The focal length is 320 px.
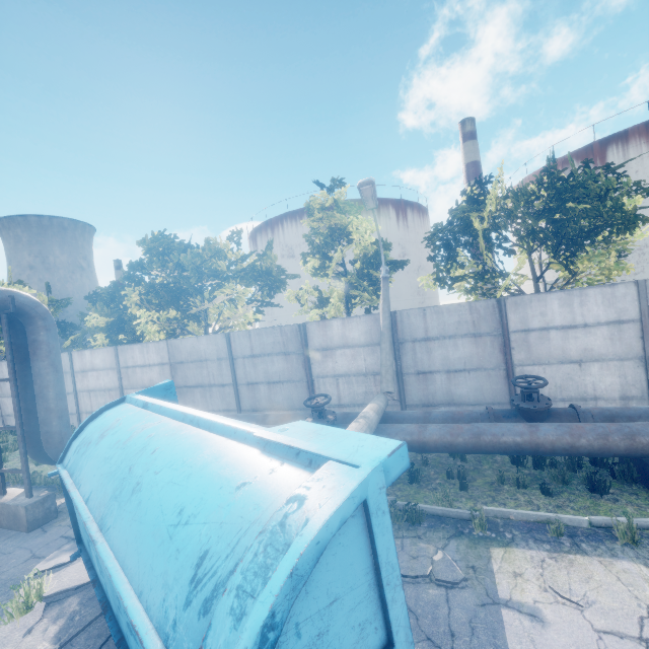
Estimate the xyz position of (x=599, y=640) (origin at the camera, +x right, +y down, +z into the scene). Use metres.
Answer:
(2.93, 3.36, 3.45)

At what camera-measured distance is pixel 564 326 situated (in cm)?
818

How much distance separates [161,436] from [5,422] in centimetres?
1974

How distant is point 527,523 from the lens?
534 centimetres

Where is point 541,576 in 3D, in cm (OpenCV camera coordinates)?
(288, 335, 432)

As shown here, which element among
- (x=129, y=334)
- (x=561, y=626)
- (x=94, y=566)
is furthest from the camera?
(x=129, y=334)

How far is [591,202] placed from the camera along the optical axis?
11297mm

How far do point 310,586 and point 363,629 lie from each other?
565 mm

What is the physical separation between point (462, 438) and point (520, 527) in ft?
5.21

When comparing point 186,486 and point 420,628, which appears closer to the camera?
point 186,486

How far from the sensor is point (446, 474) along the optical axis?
6961 mm

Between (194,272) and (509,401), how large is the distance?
12.6 meters

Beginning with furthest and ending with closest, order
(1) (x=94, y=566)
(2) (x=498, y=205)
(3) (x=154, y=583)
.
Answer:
(2) (x=498, y=205) > (1) (x=94, y=566) > (3) (x=154, y=583)

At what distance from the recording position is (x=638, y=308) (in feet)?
25.1

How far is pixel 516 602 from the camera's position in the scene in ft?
13.1

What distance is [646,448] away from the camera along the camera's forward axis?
17.6 feet

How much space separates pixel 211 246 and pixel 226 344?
5.51 meters

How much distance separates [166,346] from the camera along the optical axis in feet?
41.7

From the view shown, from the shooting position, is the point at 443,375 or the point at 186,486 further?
the point at 443,375

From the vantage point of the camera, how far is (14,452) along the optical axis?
1304cm

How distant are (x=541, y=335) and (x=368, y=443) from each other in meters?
8.09

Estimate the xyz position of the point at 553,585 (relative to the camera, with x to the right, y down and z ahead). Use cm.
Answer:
(289, 330, 410)
